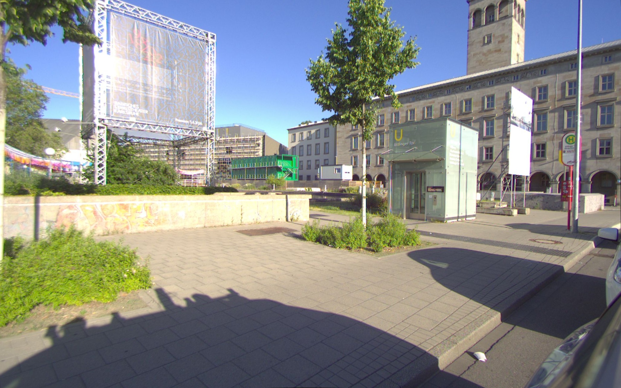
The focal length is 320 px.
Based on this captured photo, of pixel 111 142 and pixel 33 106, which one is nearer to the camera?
pixel 111 142

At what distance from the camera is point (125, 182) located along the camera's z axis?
15.0m

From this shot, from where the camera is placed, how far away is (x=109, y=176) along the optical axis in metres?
14.7

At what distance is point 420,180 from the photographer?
567 inches

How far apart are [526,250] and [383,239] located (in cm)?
344

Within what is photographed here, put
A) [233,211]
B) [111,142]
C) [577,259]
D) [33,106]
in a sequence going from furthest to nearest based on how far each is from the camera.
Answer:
[33,106] → [111,142] → [233,211] → [577,259]

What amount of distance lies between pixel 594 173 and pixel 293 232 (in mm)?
52359

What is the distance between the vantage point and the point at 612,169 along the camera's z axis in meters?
44.5

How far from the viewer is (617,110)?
41.7 m

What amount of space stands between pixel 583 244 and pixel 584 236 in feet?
5.04

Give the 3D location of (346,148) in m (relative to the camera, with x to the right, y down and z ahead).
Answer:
(9.46, -9.52, 76.42)

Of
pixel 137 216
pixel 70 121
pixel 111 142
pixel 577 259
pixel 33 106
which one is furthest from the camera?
pixel 33 106

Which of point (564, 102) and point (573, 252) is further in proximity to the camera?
point (564, 102)

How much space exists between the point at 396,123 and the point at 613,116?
51.7 m

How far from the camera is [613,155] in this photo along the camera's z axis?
138ft

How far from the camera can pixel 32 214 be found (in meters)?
6.87

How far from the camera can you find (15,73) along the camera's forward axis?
390cm

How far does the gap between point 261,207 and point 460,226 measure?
7.20m

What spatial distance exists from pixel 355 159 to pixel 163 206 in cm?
7068

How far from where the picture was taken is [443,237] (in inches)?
354

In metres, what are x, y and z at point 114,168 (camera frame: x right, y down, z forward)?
(-8.94, -0.98, 15.00)

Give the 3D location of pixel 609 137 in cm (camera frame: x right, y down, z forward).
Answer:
(4000, -670, 4232)

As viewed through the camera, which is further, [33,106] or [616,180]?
[33,106]
